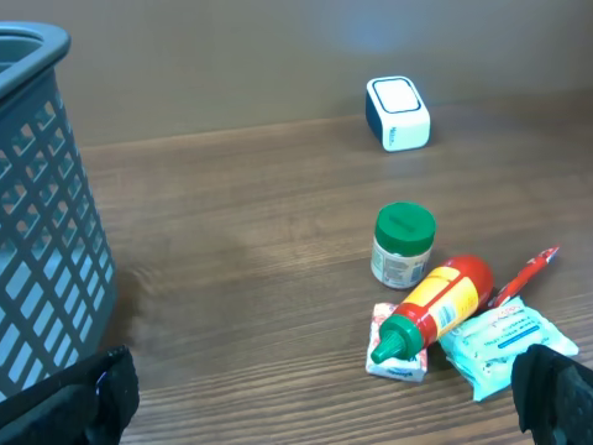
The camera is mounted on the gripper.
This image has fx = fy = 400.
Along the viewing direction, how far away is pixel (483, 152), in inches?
26.8 in.
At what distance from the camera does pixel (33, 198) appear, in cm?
30.7 cm.
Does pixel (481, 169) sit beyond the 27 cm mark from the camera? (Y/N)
Y.
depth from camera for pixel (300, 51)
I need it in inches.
28.1 in.
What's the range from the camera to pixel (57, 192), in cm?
34.0 cm.
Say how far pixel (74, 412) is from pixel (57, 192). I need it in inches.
12.1 in.
